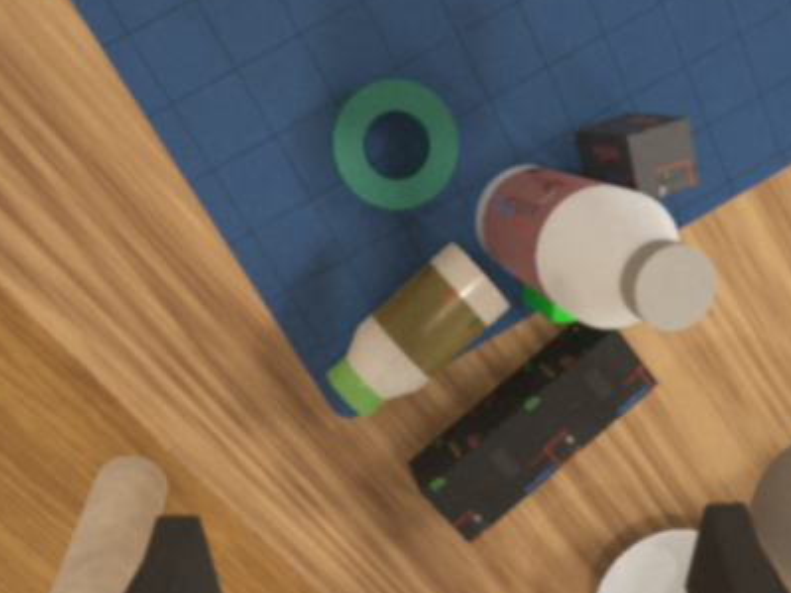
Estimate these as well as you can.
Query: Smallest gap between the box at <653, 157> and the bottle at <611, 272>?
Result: 0.8 centimetres.
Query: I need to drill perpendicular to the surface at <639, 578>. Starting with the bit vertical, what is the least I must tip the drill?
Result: 0°.
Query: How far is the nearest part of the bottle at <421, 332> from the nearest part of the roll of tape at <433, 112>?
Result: 2.3 centimetres.
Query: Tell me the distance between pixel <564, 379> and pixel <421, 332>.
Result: 8.0 centimetres.
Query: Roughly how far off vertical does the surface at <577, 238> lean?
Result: 22°.
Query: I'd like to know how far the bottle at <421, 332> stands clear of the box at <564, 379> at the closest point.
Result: 3.8 centimetres.
